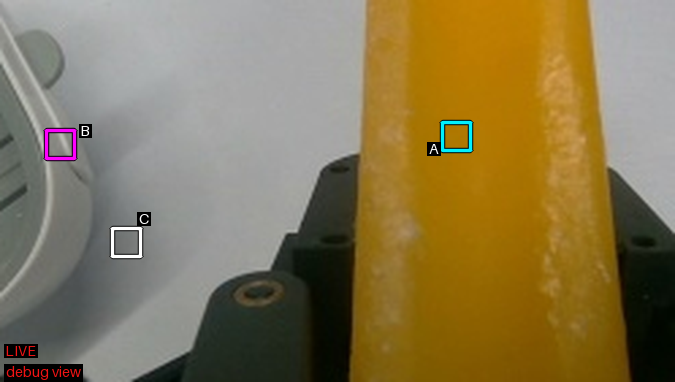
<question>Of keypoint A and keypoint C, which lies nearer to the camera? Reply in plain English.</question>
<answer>Pretty sure it's keypoint A.</answer>
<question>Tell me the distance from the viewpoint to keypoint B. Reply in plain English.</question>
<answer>About 18.0 centimeters.</answer>
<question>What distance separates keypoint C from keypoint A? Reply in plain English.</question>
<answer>Roughly 17.1 centimeters in a straight line.</answer>
